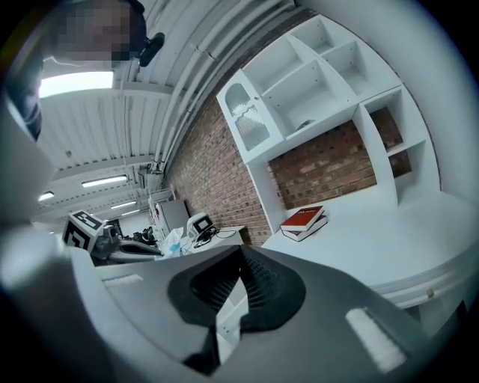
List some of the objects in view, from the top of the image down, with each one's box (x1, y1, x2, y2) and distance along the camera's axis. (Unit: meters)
red book: [281, 206, 324, 232], 0.548 m
white electronic device: [187, 212, 213, 240], 1.258 m
red book: [281, 215, 328, 242], 0.495 m
white plastic bag: [161, 227, 183, 260], 0.173 m

